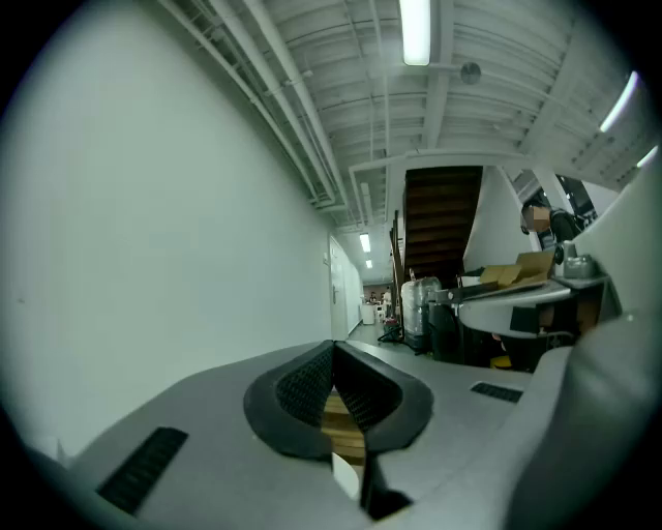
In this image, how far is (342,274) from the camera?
3.498 metres

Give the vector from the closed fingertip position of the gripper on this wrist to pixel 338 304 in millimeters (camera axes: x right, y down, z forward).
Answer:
(139, 722, 2809)

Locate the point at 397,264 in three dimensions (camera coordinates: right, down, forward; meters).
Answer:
(1.403, 0.004, 3.134)

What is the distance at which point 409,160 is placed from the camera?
1541mm

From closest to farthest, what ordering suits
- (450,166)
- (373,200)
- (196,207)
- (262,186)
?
1. (196,207)
2. (262,186)
3. (450,166)
4. (373,200)

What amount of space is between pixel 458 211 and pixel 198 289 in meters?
3.203

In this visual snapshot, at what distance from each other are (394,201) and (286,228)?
1885mm

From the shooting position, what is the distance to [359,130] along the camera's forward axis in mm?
1397

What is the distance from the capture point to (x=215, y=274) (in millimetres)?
691

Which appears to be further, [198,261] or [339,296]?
[339,296]

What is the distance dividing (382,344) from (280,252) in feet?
7.949

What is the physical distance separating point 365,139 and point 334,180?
62.2cm

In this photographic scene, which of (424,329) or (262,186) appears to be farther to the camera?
(424,329)

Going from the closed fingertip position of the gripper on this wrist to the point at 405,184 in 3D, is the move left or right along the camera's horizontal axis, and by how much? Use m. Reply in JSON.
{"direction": "right", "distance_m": 0.998}

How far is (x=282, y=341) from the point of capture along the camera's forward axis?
1165 millimetres

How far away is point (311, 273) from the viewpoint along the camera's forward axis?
6.255 ft

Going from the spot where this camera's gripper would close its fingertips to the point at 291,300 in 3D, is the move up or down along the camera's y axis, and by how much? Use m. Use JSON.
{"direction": "down", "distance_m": 0.281}

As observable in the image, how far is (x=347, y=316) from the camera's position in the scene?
3472 mm

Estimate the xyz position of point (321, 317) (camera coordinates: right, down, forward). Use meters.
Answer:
(-0.132, 0.710, 2.020)

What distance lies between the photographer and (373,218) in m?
3.081

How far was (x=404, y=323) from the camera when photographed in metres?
2.378

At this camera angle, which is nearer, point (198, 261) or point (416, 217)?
point (198, 261)

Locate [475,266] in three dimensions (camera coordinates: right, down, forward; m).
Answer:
(2.906, 0.046, 2.483)

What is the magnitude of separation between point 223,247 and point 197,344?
0.506 meters

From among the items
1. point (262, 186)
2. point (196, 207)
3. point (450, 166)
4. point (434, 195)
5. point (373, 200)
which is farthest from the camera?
point (373, 200)

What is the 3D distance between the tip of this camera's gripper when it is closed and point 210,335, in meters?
0.823

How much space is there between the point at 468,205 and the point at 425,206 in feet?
2.341
